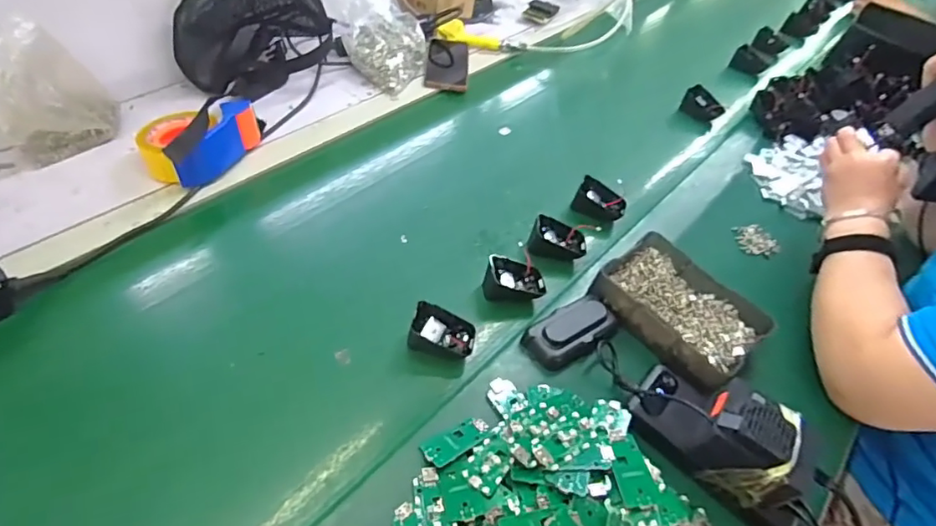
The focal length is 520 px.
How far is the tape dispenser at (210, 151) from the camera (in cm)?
71.3
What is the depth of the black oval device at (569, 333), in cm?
55.6
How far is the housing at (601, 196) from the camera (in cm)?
71.2
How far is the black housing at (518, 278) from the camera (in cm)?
60.2
